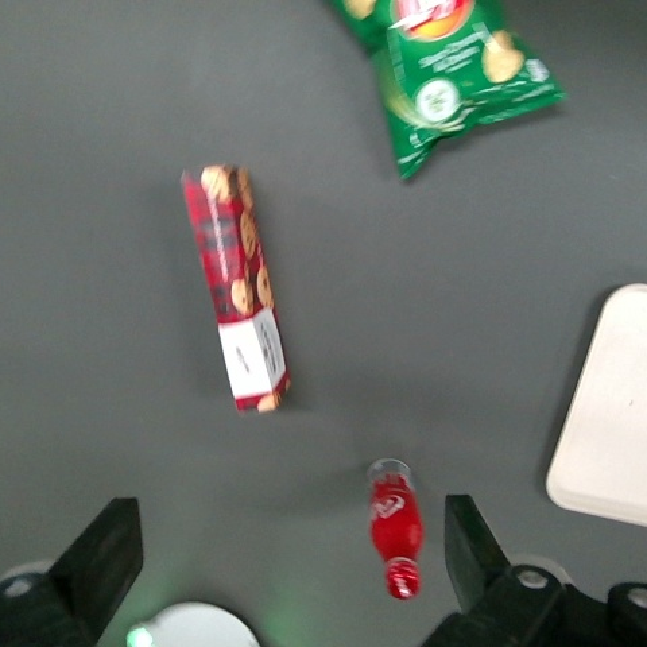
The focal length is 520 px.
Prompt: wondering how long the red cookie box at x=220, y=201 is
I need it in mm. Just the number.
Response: 236

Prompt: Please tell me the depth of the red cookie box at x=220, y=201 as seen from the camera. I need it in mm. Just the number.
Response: 480

